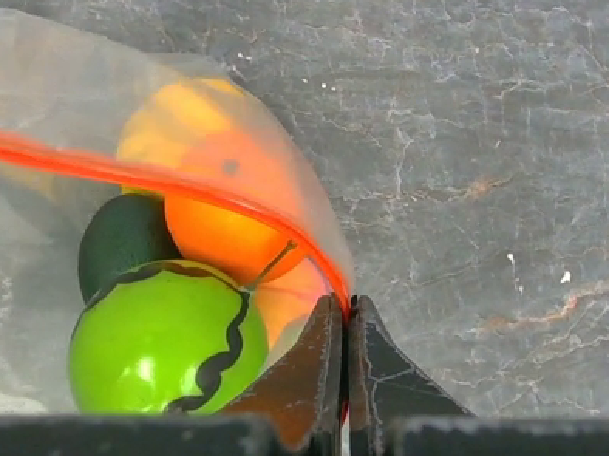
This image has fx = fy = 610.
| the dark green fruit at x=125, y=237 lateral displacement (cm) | left by 11.3 |
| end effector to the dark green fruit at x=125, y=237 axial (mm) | 111 |
